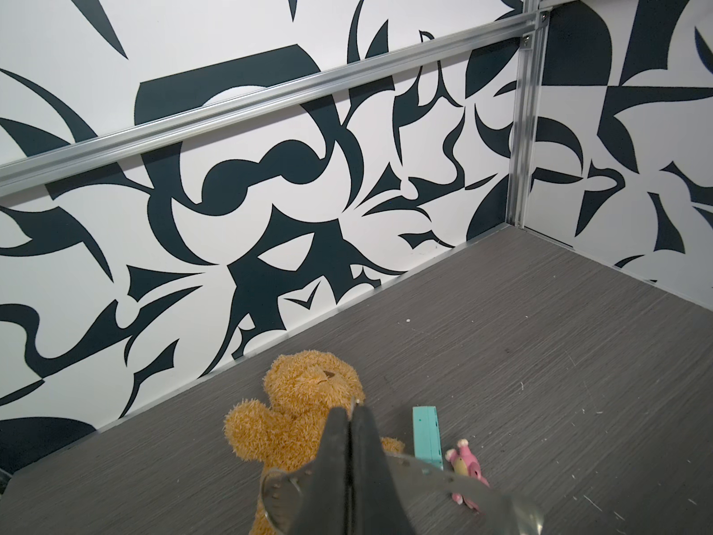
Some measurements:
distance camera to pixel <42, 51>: 13 in
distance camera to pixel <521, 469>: 15 in
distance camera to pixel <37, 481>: 19 in
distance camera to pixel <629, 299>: 21 in
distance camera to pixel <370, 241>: 26 in
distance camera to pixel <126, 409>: 23 in
